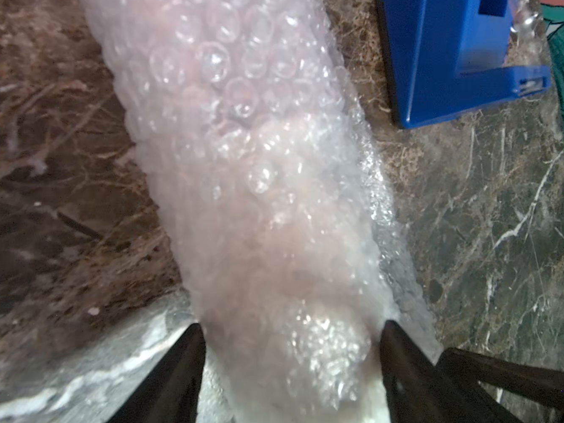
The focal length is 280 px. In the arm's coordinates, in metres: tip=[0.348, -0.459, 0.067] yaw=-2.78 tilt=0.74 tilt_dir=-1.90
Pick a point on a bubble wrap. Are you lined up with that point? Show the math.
Bubble wrap: pixel (206, 17)
Spot straight below the gripper: (291, 336)
Offset right in the image: about -0.031 m
Offset up in the image: about 0.092 m
Image right, in the arm's axes = (cos(yaw), sin(yaw)) = (cos(-2.78), sin(-2.78)) = (-0.935, -0.354)
Image up, in the arm's axes = (-sin(yaw), cos(yaw)) = (0.354, -0.935)
Move = offset right * image right + offset up * image up = -0.031 * (-0.935, -0.354) + 0.092 * (0.354, -0.935) = (0.062, -0.075) m
Target = tip + move = (0.348, -0.459) + (0.062, -0.075) = (0.410, -0.534) m
Distance to move = sqrt(0.062^2 + (-0.075)^2) = 0.097 m
Lined up (within 0.02 m)? 0.097 >= 0.02, so no
